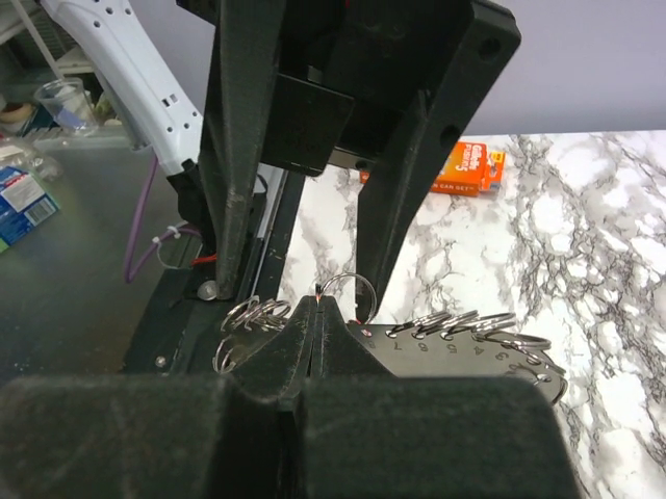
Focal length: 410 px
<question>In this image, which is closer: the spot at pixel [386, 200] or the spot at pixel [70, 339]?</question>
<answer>the spot at pixel [386, 200]</answer>
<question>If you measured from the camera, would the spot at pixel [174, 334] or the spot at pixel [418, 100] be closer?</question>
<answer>the spot at pixel [418, 100]</answer>
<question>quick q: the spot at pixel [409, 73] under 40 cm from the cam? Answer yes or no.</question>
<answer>yes</answer>
